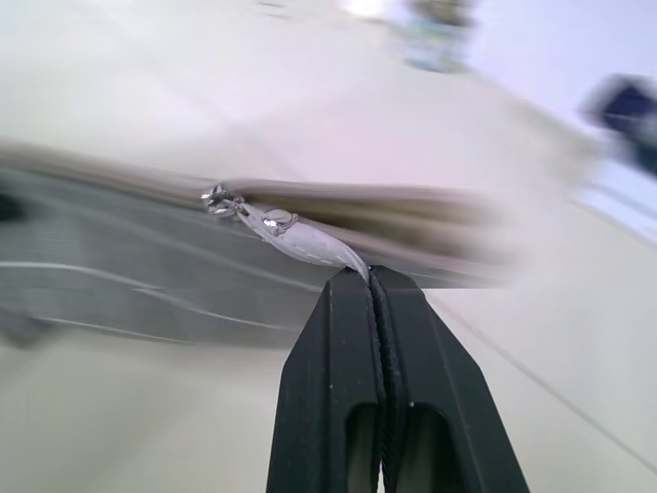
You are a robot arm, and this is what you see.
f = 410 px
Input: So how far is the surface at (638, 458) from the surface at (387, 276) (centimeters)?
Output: approximately 25.9 cm
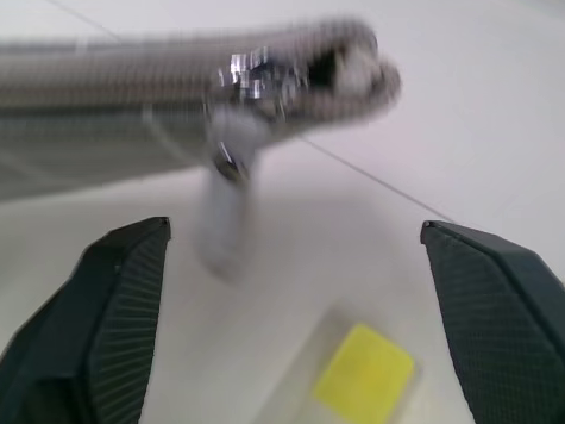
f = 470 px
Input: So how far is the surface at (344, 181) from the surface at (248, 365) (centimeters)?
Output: approximately 11.3 cm
